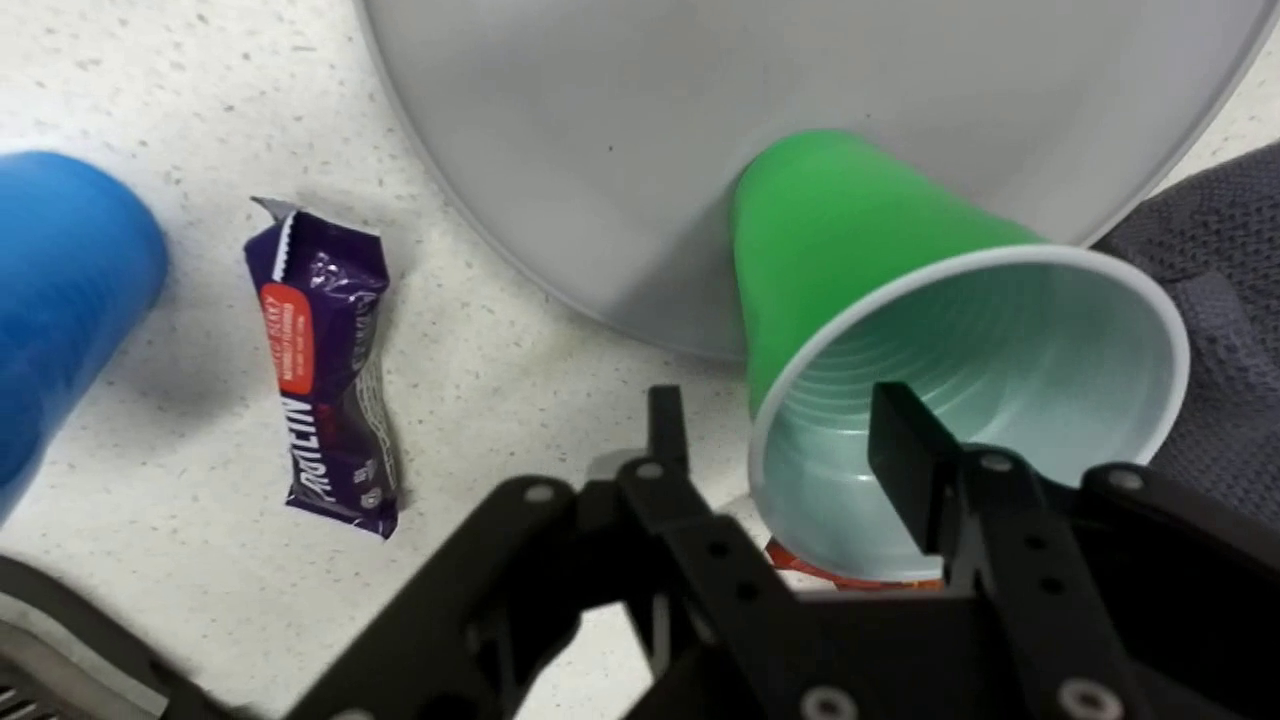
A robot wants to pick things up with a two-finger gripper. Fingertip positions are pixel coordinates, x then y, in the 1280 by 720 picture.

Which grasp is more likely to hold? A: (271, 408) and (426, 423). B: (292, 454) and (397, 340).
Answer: A

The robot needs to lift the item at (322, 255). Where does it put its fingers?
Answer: [[262, 402], [421, 372]]

